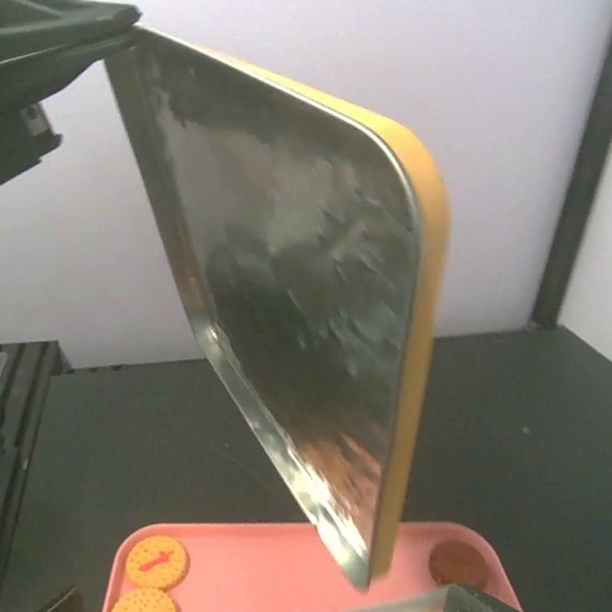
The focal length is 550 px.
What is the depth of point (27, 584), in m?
0.42
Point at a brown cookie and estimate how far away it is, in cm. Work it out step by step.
Location: (457, 561)
Opposite edges: (428, 562), (487, 565)
Span in the image = √((487 - 428)² + (565 - 562)²) = 59 px
Real span ≈ 4.6 cm
Distance from the camera = focal length · real span / span in the image = 550 · 4.6 / 59 = 42.9 cm
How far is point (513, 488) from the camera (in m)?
0.52
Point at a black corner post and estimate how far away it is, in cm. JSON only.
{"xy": [562, 267], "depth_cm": 80.4}
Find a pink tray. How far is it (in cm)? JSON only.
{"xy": [262, 566], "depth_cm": 44.0}
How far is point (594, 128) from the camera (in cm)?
71.4
